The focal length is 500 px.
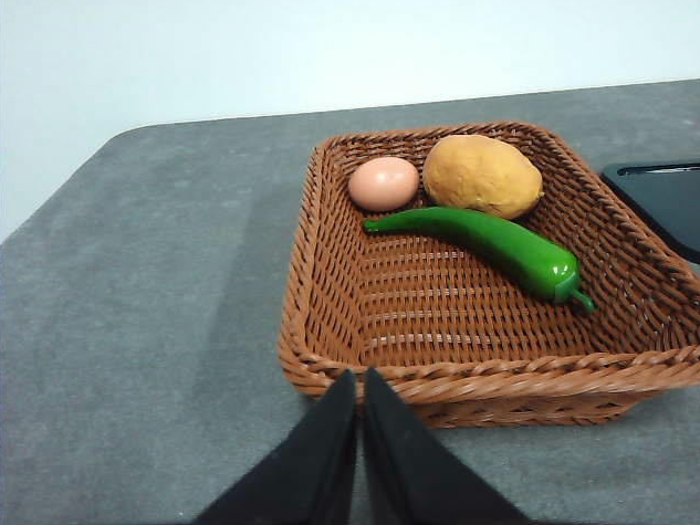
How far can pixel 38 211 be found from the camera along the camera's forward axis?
0.489 m

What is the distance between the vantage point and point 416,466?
0.079 metres

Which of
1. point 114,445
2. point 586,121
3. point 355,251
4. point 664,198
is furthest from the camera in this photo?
point 586,121

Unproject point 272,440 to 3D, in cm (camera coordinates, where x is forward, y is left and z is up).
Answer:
(24.8, 3.8, -8.8)

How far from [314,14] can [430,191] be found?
0.370 meters

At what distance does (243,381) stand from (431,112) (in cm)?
49.6

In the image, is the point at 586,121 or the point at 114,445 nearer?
the point at 114,445

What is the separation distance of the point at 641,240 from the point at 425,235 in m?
0.149

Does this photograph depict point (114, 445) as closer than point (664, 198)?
Yes

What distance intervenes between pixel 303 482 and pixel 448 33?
2.240 ft

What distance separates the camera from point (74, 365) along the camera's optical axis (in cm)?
30.4

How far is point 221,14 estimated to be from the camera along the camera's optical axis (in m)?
0.631

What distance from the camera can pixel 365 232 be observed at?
0.391 m

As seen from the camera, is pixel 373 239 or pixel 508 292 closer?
pixel 508 292

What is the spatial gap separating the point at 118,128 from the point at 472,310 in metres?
0.599

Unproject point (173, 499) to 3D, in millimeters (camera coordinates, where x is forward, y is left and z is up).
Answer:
(226, 79, -105)

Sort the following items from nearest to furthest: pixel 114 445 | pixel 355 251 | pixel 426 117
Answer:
pixel 114 445
pixel 355 251
pixel 426 117

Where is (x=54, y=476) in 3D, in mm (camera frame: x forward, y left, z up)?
(241, 139, -101)

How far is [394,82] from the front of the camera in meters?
0.688

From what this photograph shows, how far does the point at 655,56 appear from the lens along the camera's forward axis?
68.8 cm

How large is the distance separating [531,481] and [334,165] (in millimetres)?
275

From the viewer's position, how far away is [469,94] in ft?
2.305

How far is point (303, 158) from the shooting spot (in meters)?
0.560
